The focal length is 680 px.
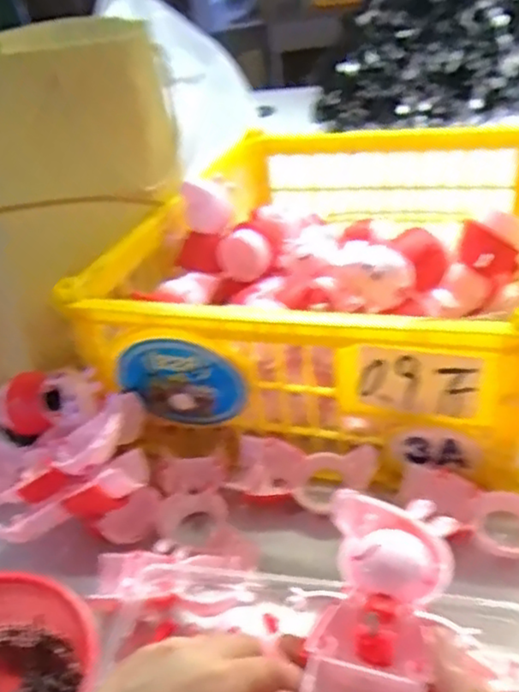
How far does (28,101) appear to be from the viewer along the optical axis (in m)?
0.577

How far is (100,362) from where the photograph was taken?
1.718 feet

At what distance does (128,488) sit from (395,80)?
112.4cm

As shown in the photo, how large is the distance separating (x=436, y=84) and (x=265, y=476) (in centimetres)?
109.0

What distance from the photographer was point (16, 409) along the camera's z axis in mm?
549

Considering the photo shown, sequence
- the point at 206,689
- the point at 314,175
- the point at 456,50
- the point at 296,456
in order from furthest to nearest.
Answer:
the point at 456,50, the point at 314,175, the point at 296,456, the point at 206,689

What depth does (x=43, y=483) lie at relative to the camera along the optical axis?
1.549ft

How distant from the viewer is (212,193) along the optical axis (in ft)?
2.106

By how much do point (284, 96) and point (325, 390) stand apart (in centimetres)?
136.0

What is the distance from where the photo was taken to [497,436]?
1.477ft

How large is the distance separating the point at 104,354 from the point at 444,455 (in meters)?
0.263

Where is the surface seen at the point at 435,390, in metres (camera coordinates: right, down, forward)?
(0.115, 0.030, 0.446)

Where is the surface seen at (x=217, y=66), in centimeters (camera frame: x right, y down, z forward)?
(-7.0, -46.7, 115.2)

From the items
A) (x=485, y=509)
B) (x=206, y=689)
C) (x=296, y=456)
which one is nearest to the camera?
(x=206, y=689)

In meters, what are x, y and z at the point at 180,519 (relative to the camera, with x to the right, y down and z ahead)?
(-0.057, 0.126, 0.485)

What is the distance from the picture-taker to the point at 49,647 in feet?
1.318

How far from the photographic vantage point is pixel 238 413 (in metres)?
0.514

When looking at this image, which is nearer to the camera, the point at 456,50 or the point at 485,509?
the point at 485,509

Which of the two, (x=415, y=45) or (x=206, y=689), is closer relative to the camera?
(x=206, y=689)

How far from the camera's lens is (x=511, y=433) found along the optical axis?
44.7cm

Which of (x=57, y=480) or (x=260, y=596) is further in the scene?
(x=57, y=480)

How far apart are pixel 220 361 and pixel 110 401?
3.44 inches

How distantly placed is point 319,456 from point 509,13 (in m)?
1.111
